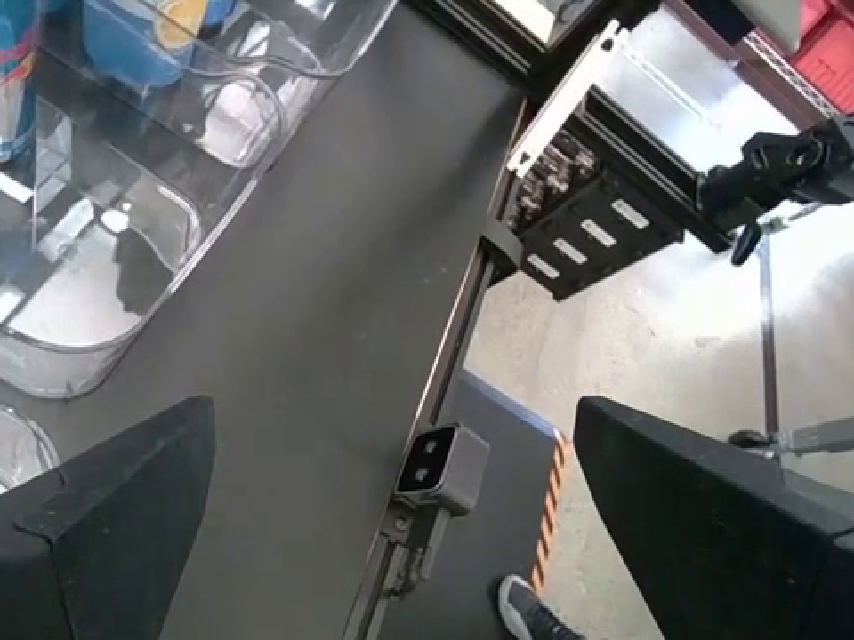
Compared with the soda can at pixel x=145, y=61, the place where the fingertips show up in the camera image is lower.
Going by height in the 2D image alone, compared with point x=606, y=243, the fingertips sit lower.
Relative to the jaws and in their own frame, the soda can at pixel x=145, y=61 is 140 mm left, 90 mm up and 308 mm forward.
